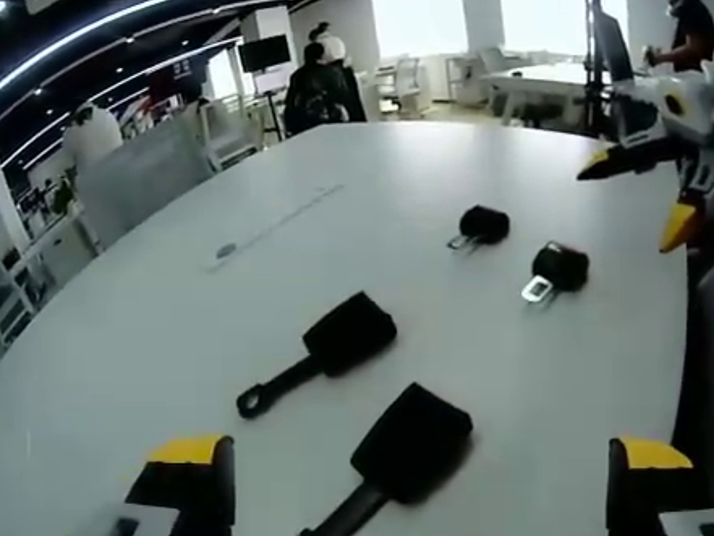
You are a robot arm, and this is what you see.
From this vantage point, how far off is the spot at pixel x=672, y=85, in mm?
Close to 179 millimeters.
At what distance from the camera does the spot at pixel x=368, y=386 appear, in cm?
Maybe 27 centimeters.
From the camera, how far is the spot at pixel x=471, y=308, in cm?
Estimated at 31 centimeters.
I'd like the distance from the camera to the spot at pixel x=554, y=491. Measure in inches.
Looks like 6 inches.
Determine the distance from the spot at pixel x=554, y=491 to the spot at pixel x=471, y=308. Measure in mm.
About 186 millimeters, straight-line.
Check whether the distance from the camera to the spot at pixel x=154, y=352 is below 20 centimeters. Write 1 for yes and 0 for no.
0
